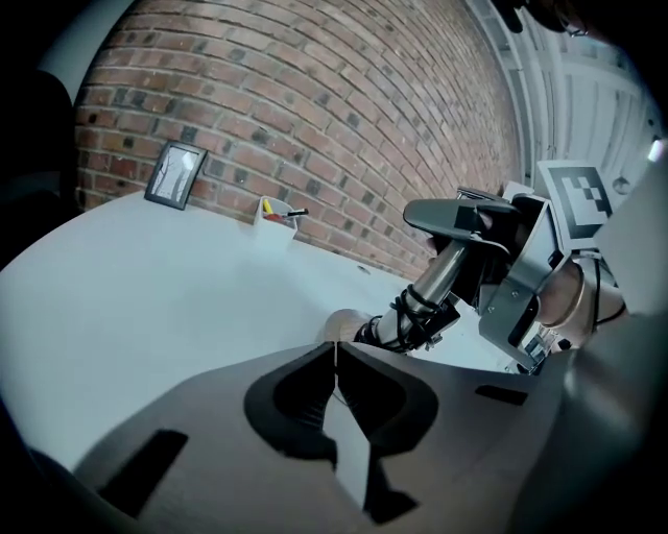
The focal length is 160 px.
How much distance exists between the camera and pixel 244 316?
0.170 meters

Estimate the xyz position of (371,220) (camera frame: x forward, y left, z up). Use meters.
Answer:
(0.565, -0.139, 0.171)

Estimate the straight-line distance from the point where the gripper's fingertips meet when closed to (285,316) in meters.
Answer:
0.123

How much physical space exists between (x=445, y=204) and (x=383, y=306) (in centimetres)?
31.2

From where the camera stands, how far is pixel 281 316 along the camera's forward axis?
0.665ft

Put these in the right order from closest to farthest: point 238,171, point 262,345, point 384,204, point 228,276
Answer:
point 262,345 < point 228,276 < point 238,171 < point 384,204

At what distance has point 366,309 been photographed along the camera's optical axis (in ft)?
1.110

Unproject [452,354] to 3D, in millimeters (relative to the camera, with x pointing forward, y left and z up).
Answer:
(341, -327, -242)

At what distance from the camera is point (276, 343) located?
16.3 centimetres

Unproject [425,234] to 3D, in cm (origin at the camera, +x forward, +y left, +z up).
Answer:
(74.3, -47.6, 16.9)

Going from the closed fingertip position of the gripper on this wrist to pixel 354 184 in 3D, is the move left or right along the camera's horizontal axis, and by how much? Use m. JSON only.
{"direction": "right", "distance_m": 0.058}

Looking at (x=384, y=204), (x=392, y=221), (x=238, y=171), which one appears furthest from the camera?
(x=392, y=221)

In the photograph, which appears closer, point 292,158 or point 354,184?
point 292,158

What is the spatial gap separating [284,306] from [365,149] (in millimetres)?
489

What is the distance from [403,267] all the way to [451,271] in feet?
2.421

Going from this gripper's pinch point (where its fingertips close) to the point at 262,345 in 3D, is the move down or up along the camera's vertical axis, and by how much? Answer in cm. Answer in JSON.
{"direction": "down", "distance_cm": 3.3}

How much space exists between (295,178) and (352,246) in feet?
1.035

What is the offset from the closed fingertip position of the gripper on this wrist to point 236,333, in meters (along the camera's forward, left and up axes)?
(0.036, 0.112, -0.018)

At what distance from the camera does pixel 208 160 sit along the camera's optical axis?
276 millimetres

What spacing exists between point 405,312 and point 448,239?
0.281ft

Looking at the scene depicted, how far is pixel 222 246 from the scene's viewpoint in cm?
25.6

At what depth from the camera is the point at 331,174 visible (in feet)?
1.382

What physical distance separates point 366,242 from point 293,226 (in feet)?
1.119

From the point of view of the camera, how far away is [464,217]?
115mm

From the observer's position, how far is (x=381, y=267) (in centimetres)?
74.0

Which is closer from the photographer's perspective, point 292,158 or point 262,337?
point 262,337

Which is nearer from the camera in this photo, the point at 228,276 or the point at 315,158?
the point at 228,276
